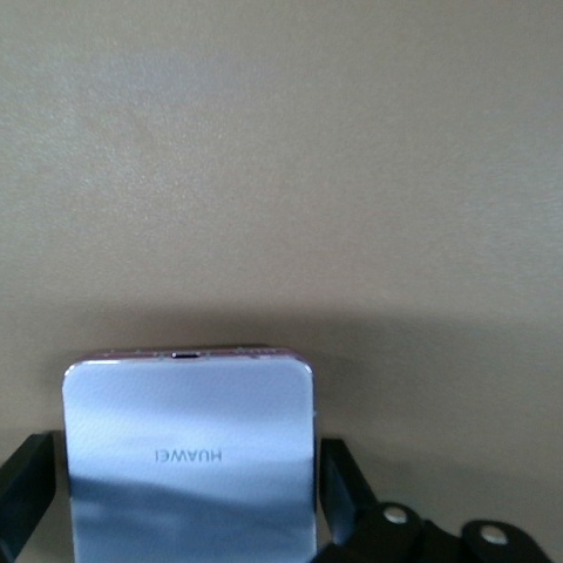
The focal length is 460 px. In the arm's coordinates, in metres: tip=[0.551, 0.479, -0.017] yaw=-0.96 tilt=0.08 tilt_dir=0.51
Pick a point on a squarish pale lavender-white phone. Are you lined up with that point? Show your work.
Squarish pale lavender-white phone: pixel (191, 459)
Spot straight below the gripper: (191, 448)
Offset right in the image ≈ 0.003 m
Offset up in the image ≈ 0.011 m (measured parallel to the ground, though from here the point appears below the landing spot)
Image right, in the arm's axes = (cos(yaw), sin(yaw)) = (cos(-0.96), sin(-0.96)) = (0.574, -0.819)
Image up, in the arm's axes = (-sin(yaw), cos(yaw)) = (0.819, 0.574)
Move = offset right × image right + offset up × image up = 0.003 × (0.574, -0.819) + 0.011 × (0.819, 0.574) = (0.011, 0.004) m
Target = tip + move = (0.551, 0.479) + (0.011, 0.004) = (0.562, 0.483) m
Distance to move = √(0.011² + 0.004²) = 0.012 m
Lined up (within 0.02 m)? 0.012 < 0.02, so yes
